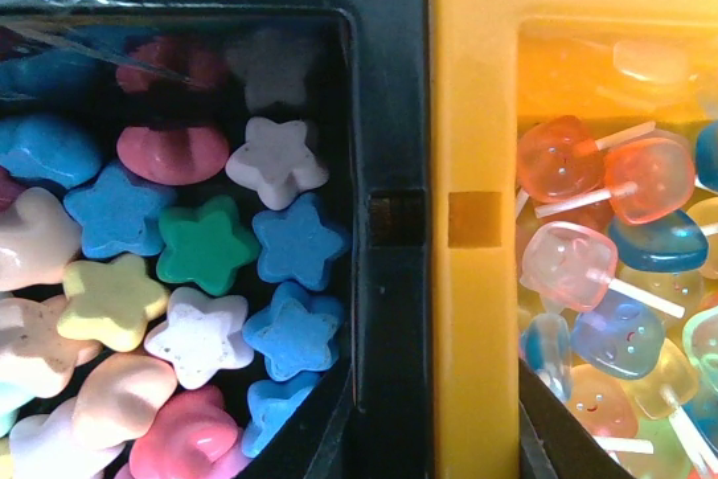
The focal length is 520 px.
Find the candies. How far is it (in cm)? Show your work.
Pixel: (200, 249)
Opposite edges: (164, 242), (258, 247)
Apparent size = √((258 − 164)² + (247 − 242)²) = 94 px
Actual size ≈ 2.1 cm
Depth = focal length × actual size ÷ apparent size = 520 × 2.1 ÷ 94 = 11.6 cm
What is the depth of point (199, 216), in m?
0.119
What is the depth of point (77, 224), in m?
0.117
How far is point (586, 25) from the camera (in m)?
0.070
